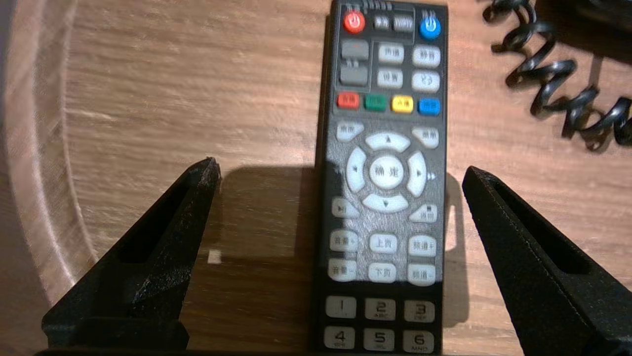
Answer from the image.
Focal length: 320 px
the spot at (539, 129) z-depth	14.8 centimeters
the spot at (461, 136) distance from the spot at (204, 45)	12.3 centimeters
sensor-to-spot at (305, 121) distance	14.3 centimeters
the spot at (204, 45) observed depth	14.3 centimeters
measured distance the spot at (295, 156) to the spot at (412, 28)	7.0 centimeters
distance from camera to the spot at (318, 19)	14.4 centimeters
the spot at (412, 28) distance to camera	12.6 centimeters
